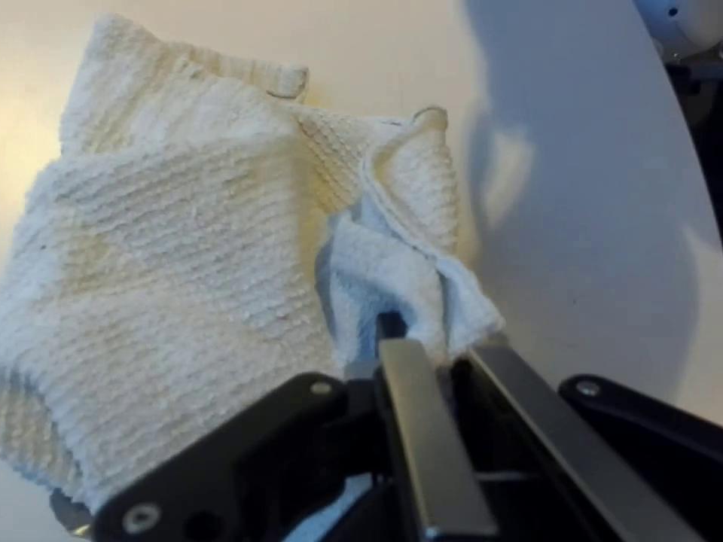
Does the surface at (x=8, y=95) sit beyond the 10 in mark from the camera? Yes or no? No.
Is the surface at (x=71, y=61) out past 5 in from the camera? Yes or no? Yes.
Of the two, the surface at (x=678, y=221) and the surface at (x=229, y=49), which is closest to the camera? The surface at (x=229, y=49).
